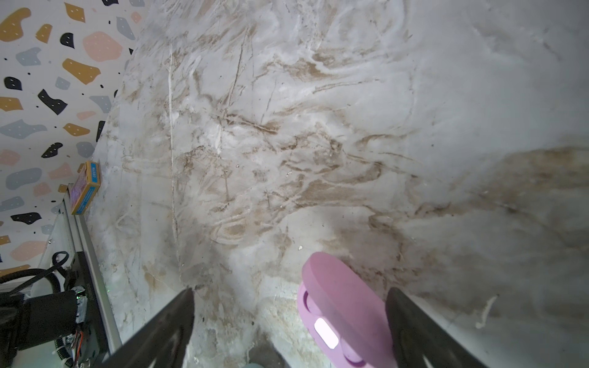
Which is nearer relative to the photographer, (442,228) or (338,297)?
(338,297)

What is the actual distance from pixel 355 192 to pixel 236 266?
12.8cm

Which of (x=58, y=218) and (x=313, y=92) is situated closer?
(x=313, y=92)

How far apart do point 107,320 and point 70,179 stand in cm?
38.8

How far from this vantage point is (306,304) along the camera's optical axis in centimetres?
13.8

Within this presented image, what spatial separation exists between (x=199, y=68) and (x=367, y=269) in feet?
0.994

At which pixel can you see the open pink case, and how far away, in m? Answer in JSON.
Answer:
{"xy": [344, 287], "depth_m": 0.107}

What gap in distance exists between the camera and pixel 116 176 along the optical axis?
14.56 inches

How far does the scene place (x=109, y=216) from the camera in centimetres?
36.0

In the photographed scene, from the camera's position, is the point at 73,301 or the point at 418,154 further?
the point at 73,301

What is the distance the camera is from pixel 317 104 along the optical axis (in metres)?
0.178

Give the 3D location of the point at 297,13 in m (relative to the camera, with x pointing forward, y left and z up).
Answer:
(0.205, -0.008, 0.156)

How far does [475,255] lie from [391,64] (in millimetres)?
126

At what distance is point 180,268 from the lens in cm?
23.8

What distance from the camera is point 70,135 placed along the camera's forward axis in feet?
1.534

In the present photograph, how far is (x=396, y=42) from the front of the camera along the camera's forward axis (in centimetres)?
15.1

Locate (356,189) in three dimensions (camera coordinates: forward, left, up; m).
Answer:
(0.150, -0.049, -0.005)

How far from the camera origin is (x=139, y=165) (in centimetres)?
33.1
